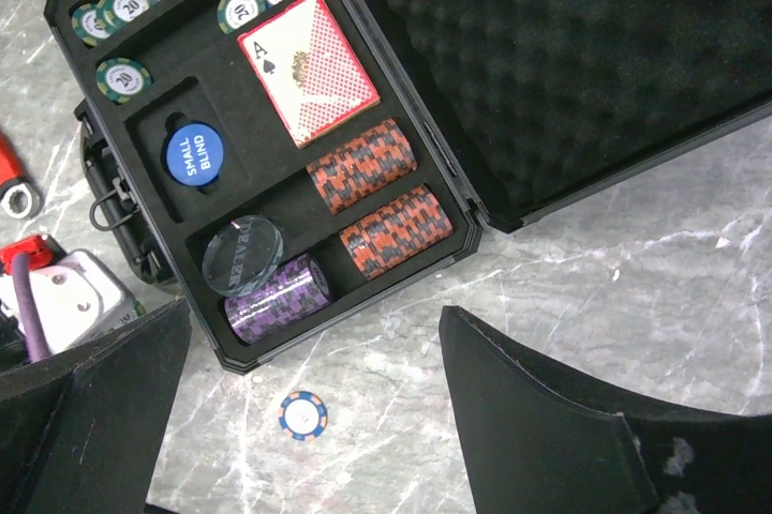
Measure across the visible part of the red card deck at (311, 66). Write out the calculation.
Physical size ≈ 6.4 cm
Edge pixels: (267, 92), (349, 45)
Size in the image = √((349 - 267)² + (92 - 45)²) = 95 px
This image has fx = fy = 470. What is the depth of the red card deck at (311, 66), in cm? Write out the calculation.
Depth = focal length × physical size / size in the image = 470 × 6.4 / 95 = 31.7 cm
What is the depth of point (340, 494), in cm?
37.8
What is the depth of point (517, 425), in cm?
8.7
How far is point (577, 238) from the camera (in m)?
0.348
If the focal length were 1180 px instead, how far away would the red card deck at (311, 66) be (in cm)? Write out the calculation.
Depth = focal length × physical size / size in the image = 1180 × 6.4 / 95 = 79.5 cm
